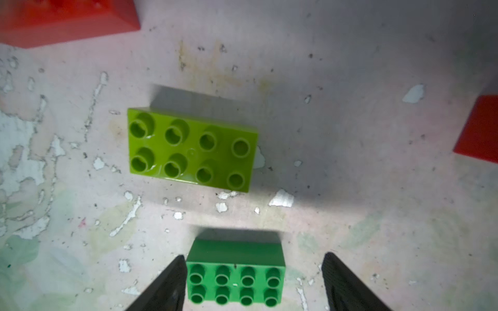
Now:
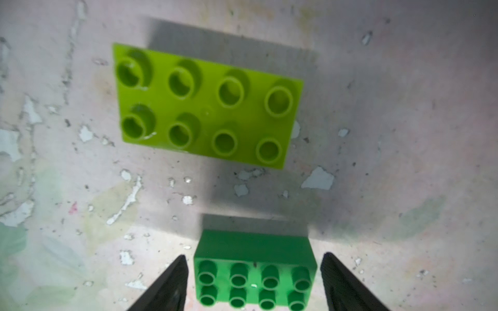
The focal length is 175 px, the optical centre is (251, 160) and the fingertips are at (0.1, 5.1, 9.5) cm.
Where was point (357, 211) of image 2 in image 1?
[314, 224]
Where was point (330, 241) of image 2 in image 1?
[296, 249]
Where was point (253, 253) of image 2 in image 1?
[234, 257]
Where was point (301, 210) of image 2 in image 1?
[270, 223]
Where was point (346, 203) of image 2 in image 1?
[305, 218]
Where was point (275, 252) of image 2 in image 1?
[252, 256]
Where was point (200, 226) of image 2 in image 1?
[188, 237]
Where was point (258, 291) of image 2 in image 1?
[239, 289]
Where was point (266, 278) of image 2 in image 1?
[244, 277]
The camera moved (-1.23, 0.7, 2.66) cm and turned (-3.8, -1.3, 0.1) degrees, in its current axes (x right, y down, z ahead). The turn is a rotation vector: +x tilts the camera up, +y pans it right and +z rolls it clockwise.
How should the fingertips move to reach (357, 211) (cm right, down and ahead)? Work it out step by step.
In image 1: (314, 224)
Lens distortion: small
Without the rotation = (314, 224) rotated by (3.8, 1.3, -0.1) degrees = (317, 211)
Disparity in x = 317 - 357 = -40 px
Pixels from centre = 317 - 251 = 66 px
Depth = (focal length · move right - pixels from centre · move ahead) / disparity = (175 · (-1.23) - 66 · 2.66) / (-40) = (-215.25 - 175.56) / (-40) = -390.81 / (-40) = 9.8 cm
Right of the camera ≈ 5.9 cm
Down from the camera ≈ 2.7 cm
From the fingertips = (right, down, depth) - fingertips = (5.9, 2.7, 9.8) - (0.1, 5.1, 9.5) = (5.8, -2.4, 0.3) cm
Would closing now pinch that exact spot? no
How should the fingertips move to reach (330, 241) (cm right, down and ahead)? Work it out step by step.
In image 1: (296, 249)
Lens distortion: small
Without the rotation = (296, 249) rotated by (3.8, 1.3, -0.1) degrees = (299, 235)
Disparity in x = 299 - 330 = -31 px
Pixels from centre = 299 - 251 = 48 px
Depth = (focal length · move right - pixels from centre · move ahead) / disparity = (175 · (-1.23) - 48 · 2.66) / (-31) = (-215.25 - 127.68) / (-31) = -342.93 / (-31) = 11.1 cm
Right of the camera ≈ 5.0 cm
Down from the camera ≈ 4.8 cm
From the fingertips = (right, down, depth) - fingertips = (5.0, 4.8, 11.1) - (0.1, 5.1, 9.5) = (4.9, -0.3, 1.6) cm
Would closing now pinch that exact spot? no
